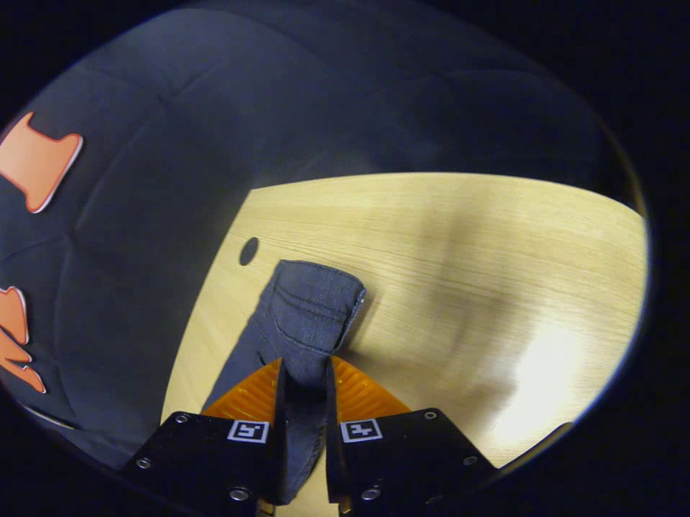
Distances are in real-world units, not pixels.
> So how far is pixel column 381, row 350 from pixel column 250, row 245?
11.7 inches
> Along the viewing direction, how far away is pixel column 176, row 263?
14.4 inches
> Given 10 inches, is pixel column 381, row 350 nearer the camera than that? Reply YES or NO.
YES
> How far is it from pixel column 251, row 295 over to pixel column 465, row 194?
11.8 inches
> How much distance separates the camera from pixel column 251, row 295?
12.0 inches
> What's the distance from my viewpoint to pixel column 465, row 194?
7.1 inches
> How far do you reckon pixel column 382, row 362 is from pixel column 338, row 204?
8.2 inches
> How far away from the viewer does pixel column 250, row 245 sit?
14.4 inches
